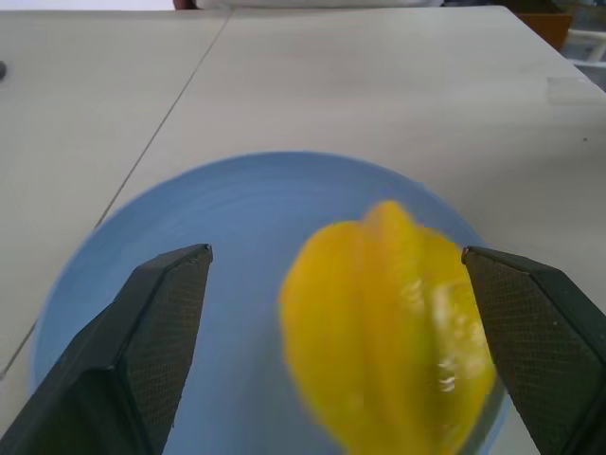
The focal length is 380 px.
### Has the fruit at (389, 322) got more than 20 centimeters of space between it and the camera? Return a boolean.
false

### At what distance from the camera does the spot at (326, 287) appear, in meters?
0.126 meters

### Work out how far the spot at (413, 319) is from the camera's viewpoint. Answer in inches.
4.1 inches

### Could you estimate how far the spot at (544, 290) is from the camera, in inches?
2.8 inches

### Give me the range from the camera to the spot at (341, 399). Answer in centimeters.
10.7 centimeters

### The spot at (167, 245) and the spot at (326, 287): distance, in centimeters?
11.1 centimeters

